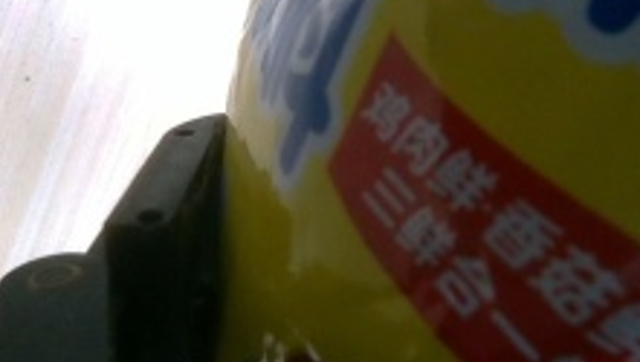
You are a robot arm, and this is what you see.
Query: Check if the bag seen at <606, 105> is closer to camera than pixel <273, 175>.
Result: Yes
